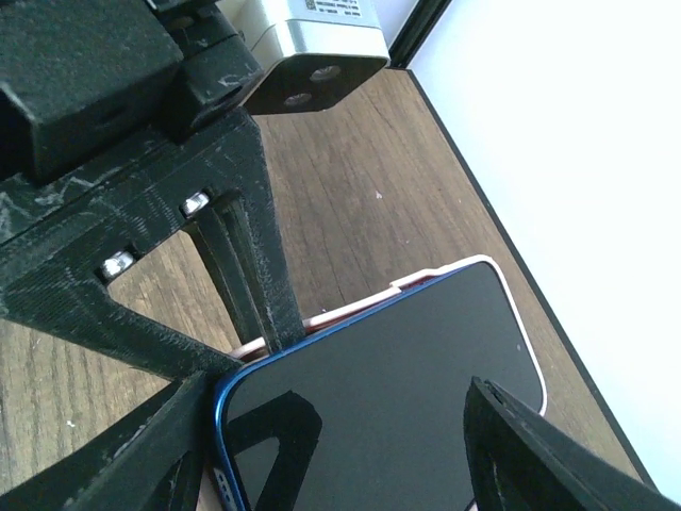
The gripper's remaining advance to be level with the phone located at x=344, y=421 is 9 millimetres.
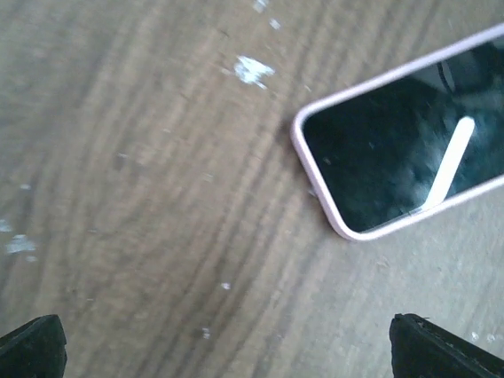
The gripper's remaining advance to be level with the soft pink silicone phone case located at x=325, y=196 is 90 millimetres.
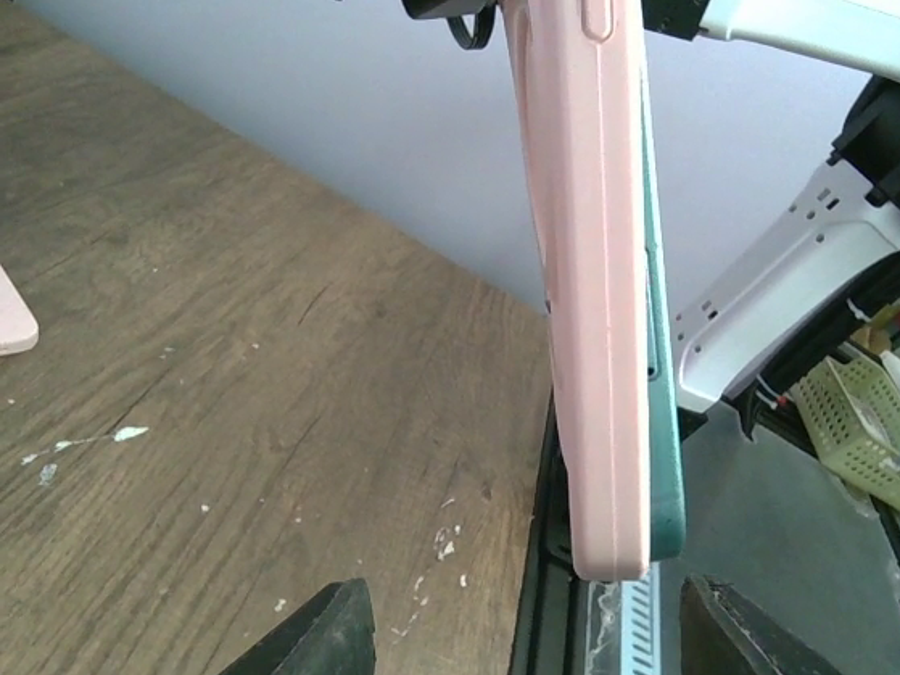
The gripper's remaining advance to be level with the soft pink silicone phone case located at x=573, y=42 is 14 millimetres.
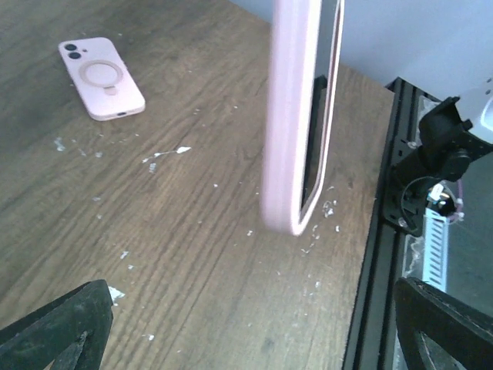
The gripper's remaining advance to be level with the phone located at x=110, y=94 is 361 millimetres.
